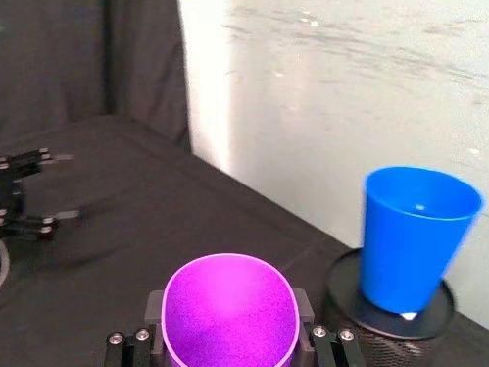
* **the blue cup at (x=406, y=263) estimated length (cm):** 9.2
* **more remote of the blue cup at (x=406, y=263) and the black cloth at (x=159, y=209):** black cloth
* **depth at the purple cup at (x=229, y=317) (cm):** 17.1
